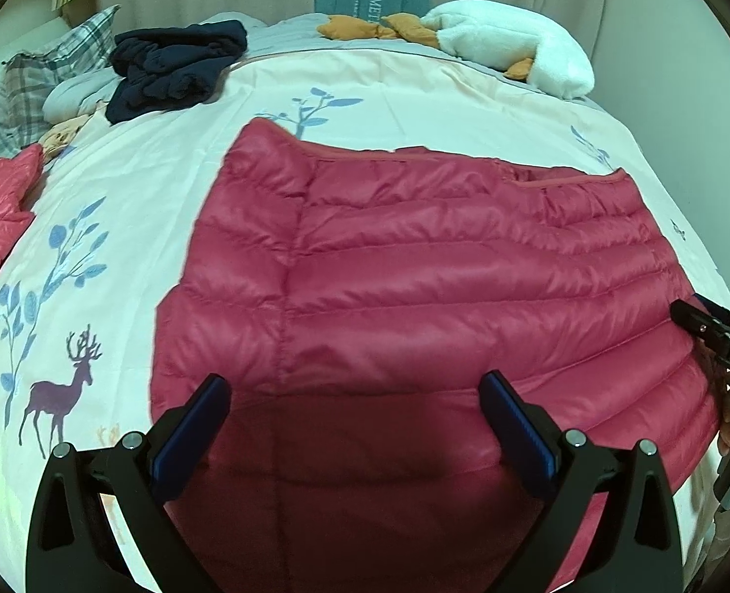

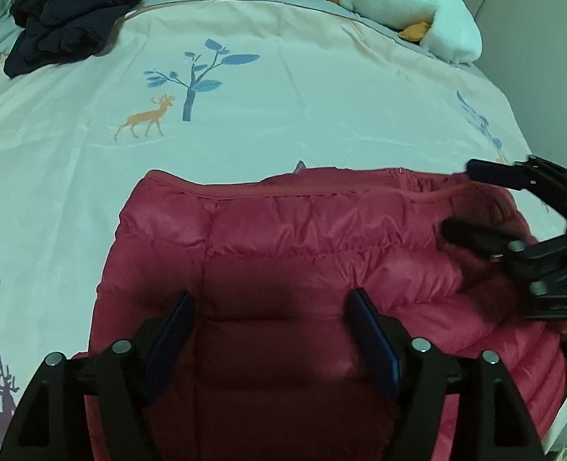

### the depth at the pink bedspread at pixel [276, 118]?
Approximately 10.6in.

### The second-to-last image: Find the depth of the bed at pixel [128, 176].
About 11.0in.

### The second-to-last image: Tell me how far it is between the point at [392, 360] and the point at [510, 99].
They're about 25.7in apart.

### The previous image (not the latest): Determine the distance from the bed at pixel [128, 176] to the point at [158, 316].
approx 11.4in

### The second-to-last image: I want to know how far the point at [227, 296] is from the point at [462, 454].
approx 4.4in

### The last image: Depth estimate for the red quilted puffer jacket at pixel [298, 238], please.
I'd estimate 5.0in.

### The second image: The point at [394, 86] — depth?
It's 15.6in away.

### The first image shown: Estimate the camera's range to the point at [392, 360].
Roughly 4.1in.

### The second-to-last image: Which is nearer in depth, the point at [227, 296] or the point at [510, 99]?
The point at [227, 296].

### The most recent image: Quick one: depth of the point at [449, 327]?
Somewhere near 4.3in.

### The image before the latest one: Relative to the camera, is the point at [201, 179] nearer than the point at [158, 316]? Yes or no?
no

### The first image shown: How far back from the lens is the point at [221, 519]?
Depth: 3.0in.

